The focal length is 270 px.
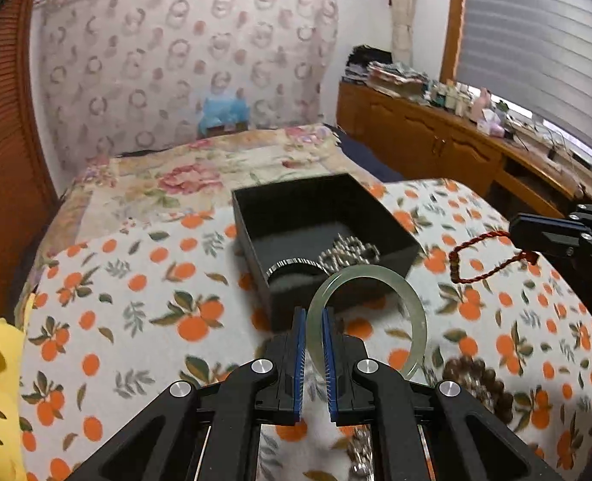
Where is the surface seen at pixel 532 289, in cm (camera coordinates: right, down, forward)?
(30.0, 6.0, 23.3)

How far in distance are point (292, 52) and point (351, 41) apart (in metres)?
0.546

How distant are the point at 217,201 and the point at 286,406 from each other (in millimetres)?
838

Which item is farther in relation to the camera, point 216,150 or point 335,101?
point 335,101

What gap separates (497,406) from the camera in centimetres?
13.2

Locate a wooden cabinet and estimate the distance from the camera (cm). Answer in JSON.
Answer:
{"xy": [422, 146], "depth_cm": 140.5}

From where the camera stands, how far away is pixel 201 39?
1.384 metres

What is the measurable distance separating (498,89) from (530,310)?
1.749m

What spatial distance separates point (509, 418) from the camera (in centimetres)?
11.9

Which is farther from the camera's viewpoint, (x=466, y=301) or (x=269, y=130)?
(x=269, y=130)

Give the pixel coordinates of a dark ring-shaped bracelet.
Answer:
(291, 264)

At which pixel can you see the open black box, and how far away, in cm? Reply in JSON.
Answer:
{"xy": [272, 215], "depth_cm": 27.5}

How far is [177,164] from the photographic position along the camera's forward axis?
1.088 metres

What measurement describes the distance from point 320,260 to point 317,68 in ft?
6.855

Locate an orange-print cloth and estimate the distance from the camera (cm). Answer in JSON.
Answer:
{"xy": [121, 314], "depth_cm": 19.8}

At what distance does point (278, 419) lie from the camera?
0.217ft

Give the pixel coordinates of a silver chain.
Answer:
(351, 253)

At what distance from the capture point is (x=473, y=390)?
0.150 meters

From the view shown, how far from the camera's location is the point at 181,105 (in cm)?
164.6

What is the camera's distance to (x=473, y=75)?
126.1cm

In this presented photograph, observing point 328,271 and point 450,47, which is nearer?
point 328,271

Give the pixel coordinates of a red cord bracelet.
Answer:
[483,253]

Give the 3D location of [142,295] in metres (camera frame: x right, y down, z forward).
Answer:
(-0.146, 0.051, 0.215)
